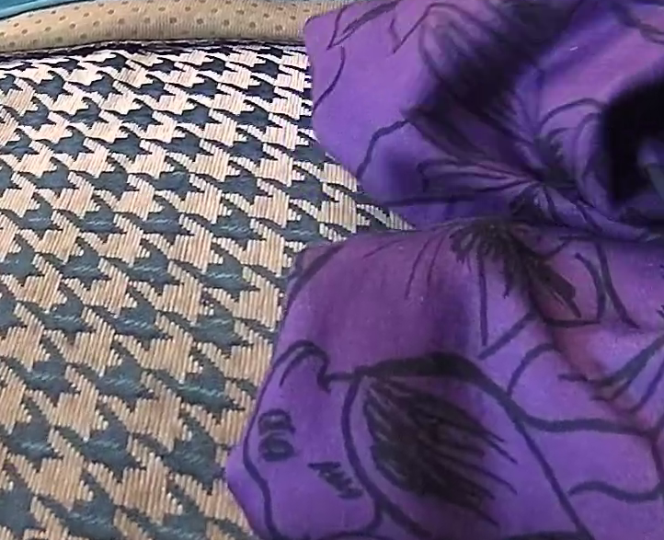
From the camera, how far is the surface at [90, 502], in millimetres? Judging by eye, the surface at [90, 502] is 172 millimetres from the camera.
checking depth order, the surface at [143, 131] or the surface at [269, 23] nearer the camera? Of the surface at [143, 131] and the surface at [269, 23], the lower depth value goes to the surface at [143, 131].
In this photo, does the surface at [143, 507] lie less than 410 millimetres from the point the shot was taken from? yes
Work out how far the surface at [154, 277] is from the camera's viewpoint. In millimetres, please. Along the camera's viewing axis, the surface at [154, 277] is 226 millimetres out.
What's the depth to the surface at [211, 369], in millimetres? The scene depth at the surface at [211, 369] is 204 millimetres.
What's the camera's distance to the surface at [7, 294], in millimetres? Seen from the camera, the surface at [7, 294] lies at a depth of 216 millimetres.
Find the distance between the surface at [90, 502] and the surface at [143, 131]. In millimetres, please. A string stretched from the surface at [90, 502] to the surface at [143, 131] would measure 165 millimetres.
